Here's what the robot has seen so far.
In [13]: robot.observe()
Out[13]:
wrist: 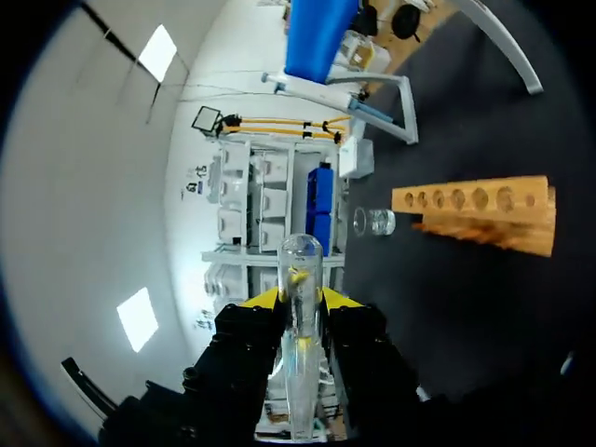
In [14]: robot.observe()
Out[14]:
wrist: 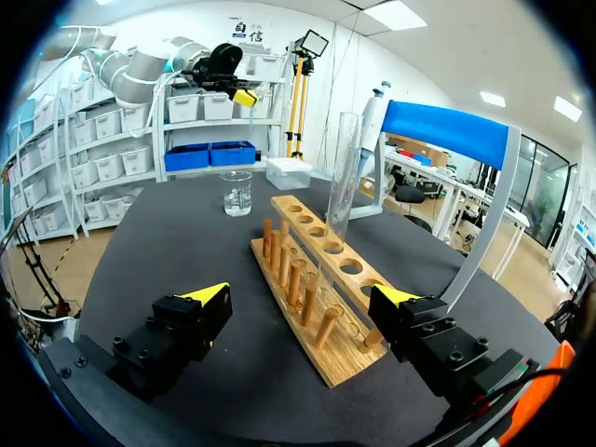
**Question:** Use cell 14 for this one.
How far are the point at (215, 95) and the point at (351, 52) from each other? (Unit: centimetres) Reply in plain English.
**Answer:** Just about 218 cm.

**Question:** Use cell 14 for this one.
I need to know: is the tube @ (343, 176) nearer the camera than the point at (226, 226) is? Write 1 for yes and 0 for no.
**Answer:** 1

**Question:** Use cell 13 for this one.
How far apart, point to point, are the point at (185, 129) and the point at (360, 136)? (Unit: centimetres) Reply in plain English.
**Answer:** Just about 258 cm.

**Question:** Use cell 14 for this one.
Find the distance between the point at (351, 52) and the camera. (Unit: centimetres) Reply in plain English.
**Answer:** About 206 cm from the camera.

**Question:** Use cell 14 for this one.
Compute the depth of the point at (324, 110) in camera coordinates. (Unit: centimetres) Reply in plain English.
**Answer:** 236 cm.

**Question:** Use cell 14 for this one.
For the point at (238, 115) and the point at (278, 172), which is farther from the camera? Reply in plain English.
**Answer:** The point at (238, 115) lies farther out.

